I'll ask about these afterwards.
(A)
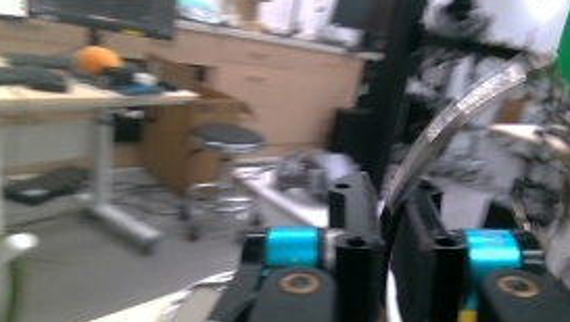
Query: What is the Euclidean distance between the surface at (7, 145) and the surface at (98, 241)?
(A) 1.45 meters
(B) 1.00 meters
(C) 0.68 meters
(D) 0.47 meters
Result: D
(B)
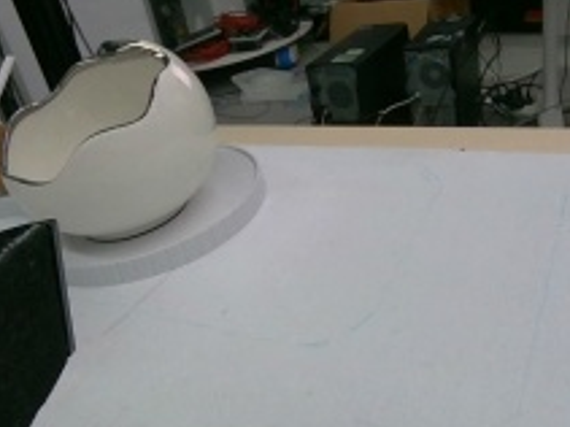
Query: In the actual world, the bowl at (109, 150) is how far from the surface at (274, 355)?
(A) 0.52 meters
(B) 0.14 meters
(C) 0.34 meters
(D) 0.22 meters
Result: B
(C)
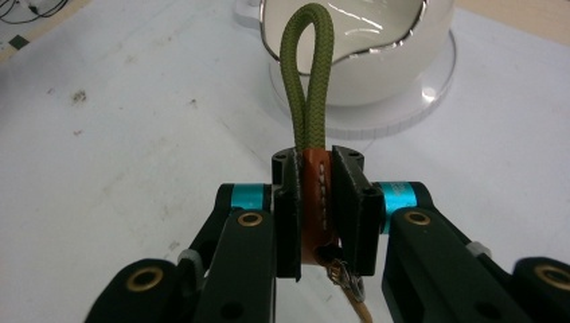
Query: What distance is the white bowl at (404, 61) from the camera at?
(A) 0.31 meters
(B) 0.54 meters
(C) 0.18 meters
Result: C
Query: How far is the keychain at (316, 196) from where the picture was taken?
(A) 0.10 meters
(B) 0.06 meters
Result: A
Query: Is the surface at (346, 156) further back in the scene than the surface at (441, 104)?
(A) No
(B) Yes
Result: A
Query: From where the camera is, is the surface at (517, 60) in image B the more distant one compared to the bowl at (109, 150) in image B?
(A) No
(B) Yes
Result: B
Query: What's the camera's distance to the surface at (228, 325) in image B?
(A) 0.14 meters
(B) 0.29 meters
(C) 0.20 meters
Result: B
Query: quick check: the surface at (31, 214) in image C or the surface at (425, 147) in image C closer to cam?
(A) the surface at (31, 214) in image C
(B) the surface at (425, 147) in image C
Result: B
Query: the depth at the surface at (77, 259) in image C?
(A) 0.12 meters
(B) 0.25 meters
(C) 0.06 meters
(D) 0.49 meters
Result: B
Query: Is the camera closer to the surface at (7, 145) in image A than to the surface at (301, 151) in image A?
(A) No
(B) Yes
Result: B
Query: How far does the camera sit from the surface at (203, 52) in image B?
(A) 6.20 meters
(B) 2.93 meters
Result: B
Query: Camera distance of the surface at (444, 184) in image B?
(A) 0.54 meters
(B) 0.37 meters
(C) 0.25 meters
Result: B
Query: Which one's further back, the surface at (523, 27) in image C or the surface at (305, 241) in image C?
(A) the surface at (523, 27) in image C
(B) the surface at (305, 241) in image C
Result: A
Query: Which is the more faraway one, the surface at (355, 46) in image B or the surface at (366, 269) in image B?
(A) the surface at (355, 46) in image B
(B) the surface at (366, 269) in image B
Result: A
